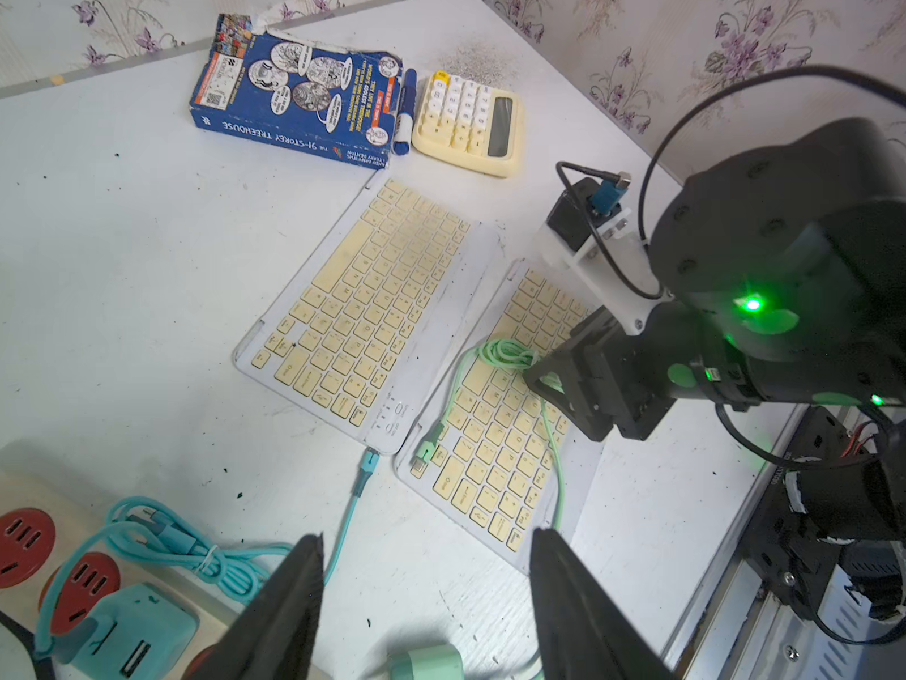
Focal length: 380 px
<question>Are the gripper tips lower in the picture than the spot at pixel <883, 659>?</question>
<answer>No.</answer>
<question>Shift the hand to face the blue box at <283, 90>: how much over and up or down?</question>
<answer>Adjust 6.1 inches left and 4.7 inches up.</answer>
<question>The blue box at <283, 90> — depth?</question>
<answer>I'd estimate 15.6 inches.</answer>
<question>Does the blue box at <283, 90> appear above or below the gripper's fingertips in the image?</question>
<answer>The blue box at <283, 90> appears above the gripper's fingertips in the image.</answer>
